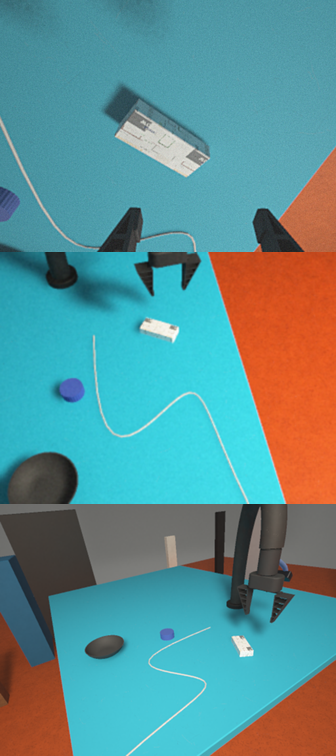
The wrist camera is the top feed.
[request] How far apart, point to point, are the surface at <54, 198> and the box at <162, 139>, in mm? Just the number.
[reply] 209
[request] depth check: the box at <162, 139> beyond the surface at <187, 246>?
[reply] No
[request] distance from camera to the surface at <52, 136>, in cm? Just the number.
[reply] 26.1
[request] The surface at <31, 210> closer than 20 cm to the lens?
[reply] No
